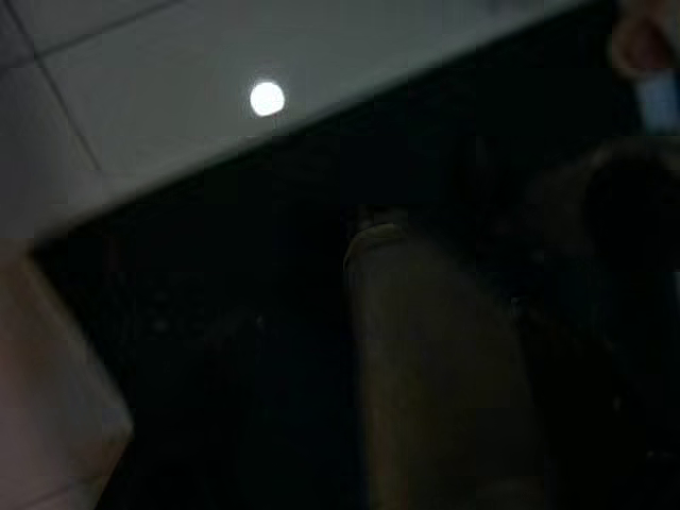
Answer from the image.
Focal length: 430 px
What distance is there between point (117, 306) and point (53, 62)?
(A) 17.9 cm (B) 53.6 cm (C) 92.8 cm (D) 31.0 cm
D
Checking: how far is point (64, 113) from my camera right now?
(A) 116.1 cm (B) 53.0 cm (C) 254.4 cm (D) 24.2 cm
B
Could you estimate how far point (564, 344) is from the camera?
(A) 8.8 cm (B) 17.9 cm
A
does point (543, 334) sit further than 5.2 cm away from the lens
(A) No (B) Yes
B
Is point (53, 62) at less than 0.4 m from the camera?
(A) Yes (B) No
B
